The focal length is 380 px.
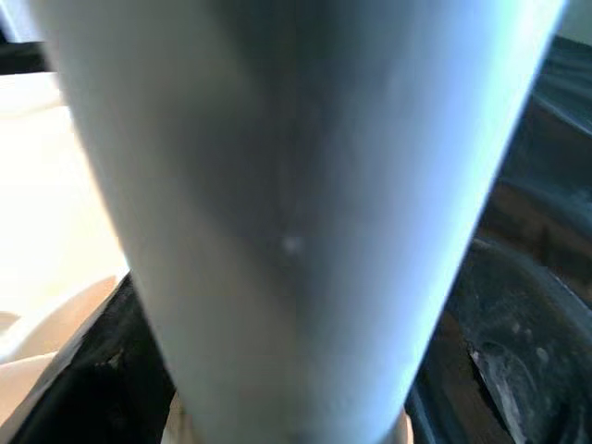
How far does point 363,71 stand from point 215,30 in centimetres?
1.7

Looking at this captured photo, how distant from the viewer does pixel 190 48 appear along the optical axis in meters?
0.043

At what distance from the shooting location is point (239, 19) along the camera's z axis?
40 millimetres

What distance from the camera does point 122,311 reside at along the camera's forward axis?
0.064 meters

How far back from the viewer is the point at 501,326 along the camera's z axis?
64mm

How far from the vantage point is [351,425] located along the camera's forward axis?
61 mm

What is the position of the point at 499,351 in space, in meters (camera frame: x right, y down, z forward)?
(0.035, 0.023, 0.064)

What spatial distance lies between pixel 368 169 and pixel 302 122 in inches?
0.42

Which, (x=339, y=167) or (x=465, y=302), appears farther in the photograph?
(x=465, y=302)

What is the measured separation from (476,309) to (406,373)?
0.018 metres

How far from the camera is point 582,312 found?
57mm

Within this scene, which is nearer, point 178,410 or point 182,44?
point 182,44

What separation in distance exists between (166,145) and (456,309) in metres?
0.058

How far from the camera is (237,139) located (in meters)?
0.045

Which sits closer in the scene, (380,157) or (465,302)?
(380,157)

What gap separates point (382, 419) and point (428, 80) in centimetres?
5.5

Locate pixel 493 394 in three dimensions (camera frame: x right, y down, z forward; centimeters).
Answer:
(3.4, 3.0, 6.4)

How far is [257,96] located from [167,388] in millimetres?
56

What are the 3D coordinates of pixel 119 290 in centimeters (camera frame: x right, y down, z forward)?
(-3.3, 1.4, 6.9)

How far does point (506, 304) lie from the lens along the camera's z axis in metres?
0.064

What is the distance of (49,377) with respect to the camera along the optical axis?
57 mm
